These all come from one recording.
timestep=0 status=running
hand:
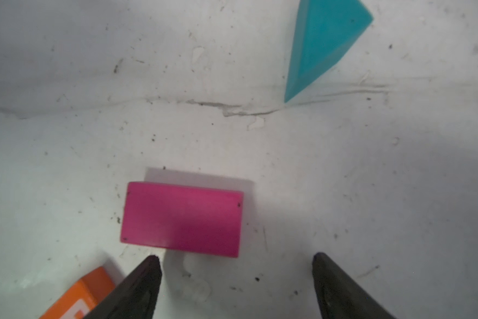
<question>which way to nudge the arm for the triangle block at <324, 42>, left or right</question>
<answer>I'd say right.</answer>
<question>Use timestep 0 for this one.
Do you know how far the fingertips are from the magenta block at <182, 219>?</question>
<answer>The magenta block at <182, 219> is 3 centimeters away.</answer>
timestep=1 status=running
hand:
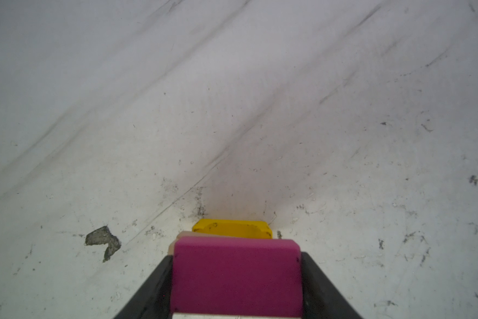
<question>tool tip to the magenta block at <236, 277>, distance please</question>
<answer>Around 1 centimeter, I'd say.</answer>
